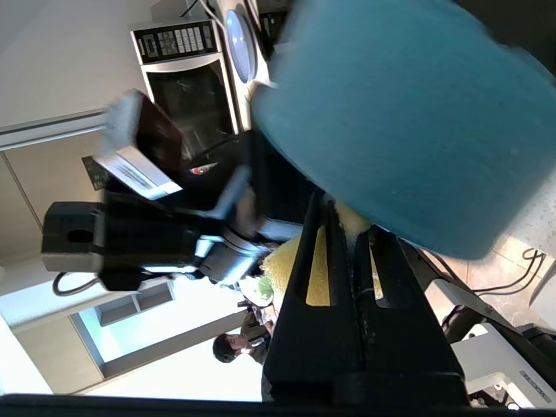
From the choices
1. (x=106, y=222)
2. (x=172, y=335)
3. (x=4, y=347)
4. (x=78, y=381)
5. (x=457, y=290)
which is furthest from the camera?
(x=172, y=335)

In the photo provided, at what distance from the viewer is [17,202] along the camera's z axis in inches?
123.91

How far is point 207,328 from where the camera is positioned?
429.3cm

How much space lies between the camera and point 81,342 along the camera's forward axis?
3484 mm

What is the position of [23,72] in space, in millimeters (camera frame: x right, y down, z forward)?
(-952, -512, 1479)

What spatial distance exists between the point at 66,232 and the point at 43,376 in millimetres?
4017

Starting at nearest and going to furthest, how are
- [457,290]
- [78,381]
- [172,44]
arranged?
[457,290]
[172,44]
[78,381]

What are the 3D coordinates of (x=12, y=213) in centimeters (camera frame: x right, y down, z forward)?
(-212.8, 4.0, 317.2)

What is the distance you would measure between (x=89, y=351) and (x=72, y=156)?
1805 millimetres

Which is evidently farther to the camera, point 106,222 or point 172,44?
point 172,44

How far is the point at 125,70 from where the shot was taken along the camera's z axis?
1.589 m

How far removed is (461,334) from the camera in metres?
0.503

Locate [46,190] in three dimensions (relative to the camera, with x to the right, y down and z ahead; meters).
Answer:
(-1.872, -0.143, 3.178)

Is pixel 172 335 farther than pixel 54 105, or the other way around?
pixel 172 335

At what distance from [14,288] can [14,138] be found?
2.062 m

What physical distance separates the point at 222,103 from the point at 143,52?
0.969 feet

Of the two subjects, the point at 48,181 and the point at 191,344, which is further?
the point at 191,344

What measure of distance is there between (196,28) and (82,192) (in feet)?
8.249

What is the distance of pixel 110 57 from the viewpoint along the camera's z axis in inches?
61.17

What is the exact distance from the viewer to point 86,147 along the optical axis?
310.7 centimetres

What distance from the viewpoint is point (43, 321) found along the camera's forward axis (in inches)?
127.68

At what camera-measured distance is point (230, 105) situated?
4.457 feet

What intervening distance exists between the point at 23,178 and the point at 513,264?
3.388m
